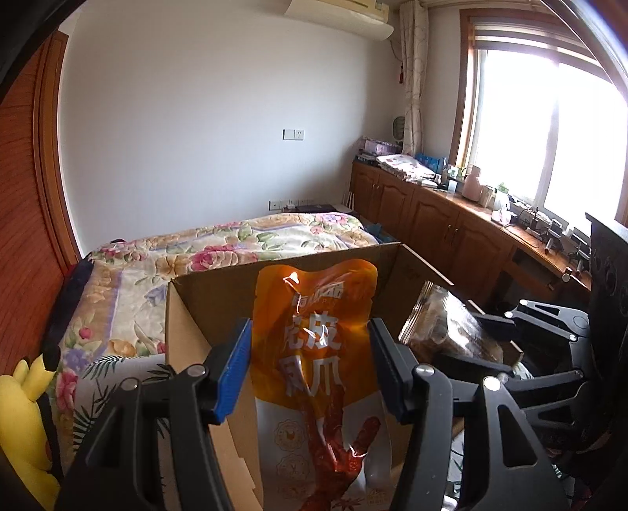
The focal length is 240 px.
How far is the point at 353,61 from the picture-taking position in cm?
150.0

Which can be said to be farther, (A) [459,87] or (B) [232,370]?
(A) [459,87]

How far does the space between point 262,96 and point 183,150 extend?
70.1 cm

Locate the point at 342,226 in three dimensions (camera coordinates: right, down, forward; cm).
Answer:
(15.6, -18.3, 125.5)

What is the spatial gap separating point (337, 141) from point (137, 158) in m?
1.629

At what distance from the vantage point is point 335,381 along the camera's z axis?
0.315 ft

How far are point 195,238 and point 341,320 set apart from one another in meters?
1.077

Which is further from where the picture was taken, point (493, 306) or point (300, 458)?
point (493, 306)

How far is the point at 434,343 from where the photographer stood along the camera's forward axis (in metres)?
0.125

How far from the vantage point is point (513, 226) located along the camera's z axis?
1.038m

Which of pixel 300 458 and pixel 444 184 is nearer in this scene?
pixel 300 458

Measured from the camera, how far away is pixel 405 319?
0.332 metres

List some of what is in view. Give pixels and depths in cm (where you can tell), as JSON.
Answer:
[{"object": "orange snack pouch", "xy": [318, 354], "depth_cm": 10.2}, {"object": "open cardboard box", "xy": [220, 287], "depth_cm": 24.7}, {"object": "floral blanket", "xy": [204, 252], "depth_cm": 93.7}, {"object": "yellow plush toy", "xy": [24, 425]}]

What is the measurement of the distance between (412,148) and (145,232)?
89.43 inches

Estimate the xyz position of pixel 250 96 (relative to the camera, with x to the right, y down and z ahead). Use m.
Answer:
(-0.449, -1.193, 1.420)

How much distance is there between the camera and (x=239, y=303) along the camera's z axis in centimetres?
26.8

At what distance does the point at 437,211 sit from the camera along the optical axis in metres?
1.350

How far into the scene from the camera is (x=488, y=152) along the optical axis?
1.311 metres
